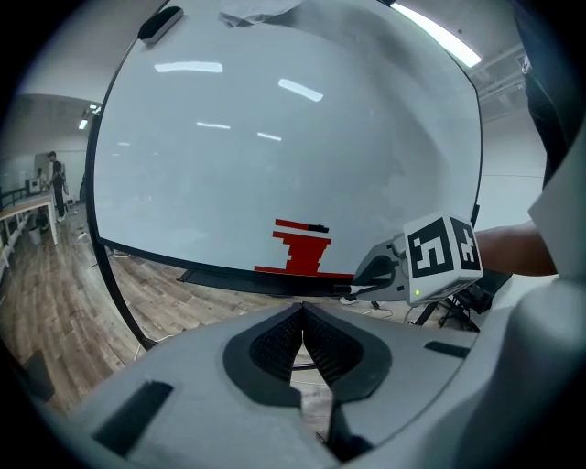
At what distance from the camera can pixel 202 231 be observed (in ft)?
0.693

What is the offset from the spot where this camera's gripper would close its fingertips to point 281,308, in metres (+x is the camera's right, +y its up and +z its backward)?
(-0.019, -0.002, 0.014)

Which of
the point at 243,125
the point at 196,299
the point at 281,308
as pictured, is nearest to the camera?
the point at 281,308

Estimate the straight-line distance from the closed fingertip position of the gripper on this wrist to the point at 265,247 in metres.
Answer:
0.143

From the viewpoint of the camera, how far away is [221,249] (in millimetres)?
226

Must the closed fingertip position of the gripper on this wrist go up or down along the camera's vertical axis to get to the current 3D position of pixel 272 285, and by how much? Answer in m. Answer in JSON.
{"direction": "down", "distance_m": 0.038}

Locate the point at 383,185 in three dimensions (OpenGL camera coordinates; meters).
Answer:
(0.163, 0.093, -0.228)

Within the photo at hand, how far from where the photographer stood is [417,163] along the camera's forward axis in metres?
0.221

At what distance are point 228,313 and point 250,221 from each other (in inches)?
41.43

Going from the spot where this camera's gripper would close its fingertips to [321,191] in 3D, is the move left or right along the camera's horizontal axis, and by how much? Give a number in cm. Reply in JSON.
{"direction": "right", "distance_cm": 3.4}

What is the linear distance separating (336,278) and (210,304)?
1145 mm

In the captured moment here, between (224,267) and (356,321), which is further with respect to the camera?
(224,267)

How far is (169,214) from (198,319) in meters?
1.068

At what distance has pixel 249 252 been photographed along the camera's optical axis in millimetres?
235

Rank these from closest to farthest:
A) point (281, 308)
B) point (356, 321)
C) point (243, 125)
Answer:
point (356, 321), point (281, 308), point (243, 125)

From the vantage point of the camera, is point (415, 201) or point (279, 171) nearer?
point (279, 171)

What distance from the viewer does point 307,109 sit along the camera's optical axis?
0.564 feet

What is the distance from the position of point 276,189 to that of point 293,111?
127 mm

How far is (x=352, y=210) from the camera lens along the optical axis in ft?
0.773

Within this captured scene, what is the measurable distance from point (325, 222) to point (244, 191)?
143 mm

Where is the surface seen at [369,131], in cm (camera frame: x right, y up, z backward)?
(12.8, 18.2, -19.3)

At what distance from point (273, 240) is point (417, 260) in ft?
0.670

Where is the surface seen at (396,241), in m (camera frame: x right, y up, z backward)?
(0.126, -0.008, -0.152)

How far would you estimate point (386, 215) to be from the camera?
0.249 metres

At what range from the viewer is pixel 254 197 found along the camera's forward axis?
20.7 cm

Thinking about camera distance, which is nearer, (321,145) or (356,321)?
(356,321)

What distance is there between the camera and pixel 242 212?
0.212 meters
